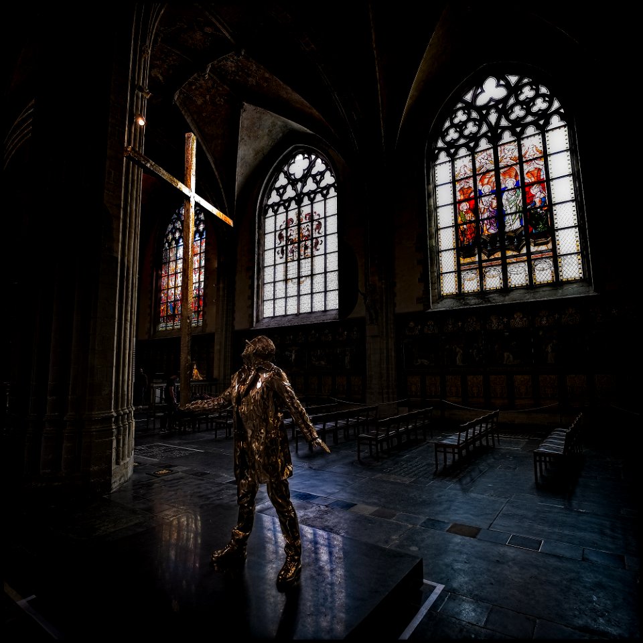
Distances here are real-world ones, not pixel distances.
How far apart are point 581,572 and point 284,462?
2612 millimetres

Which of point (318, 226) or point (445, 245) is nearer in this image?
point (445, 245)

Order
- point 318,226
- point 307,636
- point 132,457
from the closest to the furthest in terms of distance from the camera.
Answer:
point 307,636 < point 132,457 < point 318,226

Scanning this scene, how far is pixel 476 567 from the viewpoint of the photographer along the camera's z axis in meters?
3.16

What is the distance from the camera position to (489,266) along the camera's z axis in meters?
11.9

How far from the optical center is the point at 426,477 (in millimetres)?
5895

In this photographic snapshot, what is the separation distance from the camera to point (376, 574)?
265 centimetres

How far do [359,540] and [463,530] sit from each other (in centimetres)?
139

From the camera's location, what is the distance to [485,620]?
2.48m

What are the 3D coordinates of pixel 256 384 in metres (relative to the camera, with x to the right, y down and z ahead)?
(-0.48, 0.47, 2.81)

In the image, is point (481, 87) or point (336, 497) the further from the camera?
point (481, 87)

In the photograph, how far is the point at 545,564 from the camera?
3201 mm

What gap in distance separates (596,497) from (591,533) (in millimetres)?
1347

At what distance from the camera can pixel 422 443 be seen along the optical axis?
28.8 feet

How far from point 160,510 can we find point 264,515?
4.90 ft

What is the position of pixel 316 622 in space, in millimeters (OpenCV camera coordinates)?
(-28, 1702, 2145)

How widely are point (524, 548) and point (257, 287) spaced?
1456 cm

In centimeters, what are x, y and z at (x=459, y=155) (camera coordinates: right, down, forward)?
(467, -562, 1286)

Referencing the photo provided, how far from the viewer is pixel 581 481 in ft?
18.2

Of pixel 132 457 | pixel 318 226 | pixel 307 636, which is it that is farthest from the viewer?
pixel 318 226

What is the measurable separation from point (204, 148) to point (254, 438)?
16590mm

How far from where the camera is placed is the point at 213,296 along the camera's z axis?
17969mm

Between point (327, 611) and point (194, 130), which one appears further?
point (194, 130)
